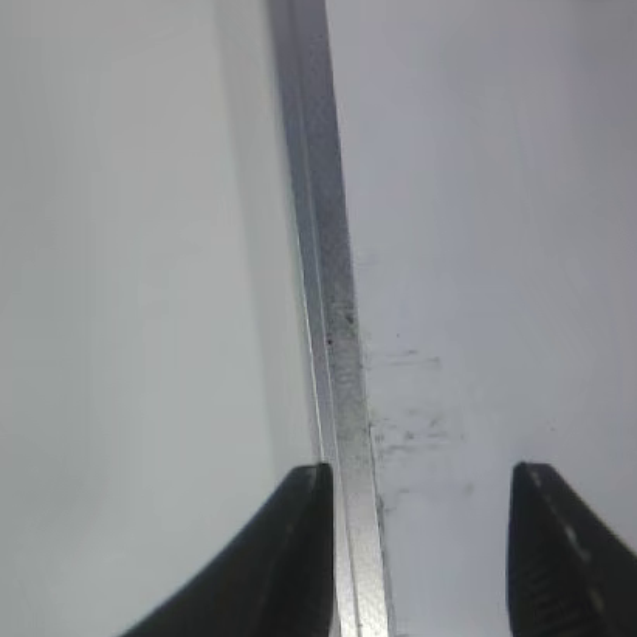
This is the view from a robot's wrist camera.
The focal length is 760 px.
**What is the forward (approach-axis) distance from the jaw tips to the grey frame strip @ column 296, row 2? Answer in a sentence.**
Projected onto the approach axis, the distance from the fingertips to the grey frame strip @ column 296, row 2 comes to 15.4 cm.

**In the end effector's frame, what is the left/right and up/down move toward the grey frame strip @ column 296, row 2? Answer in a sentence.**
The in-plane displacement from the gripper axis to the grey frame strip @ column 296, row 2 amounts to 3.8 cm to the left and 8.2 cm up.

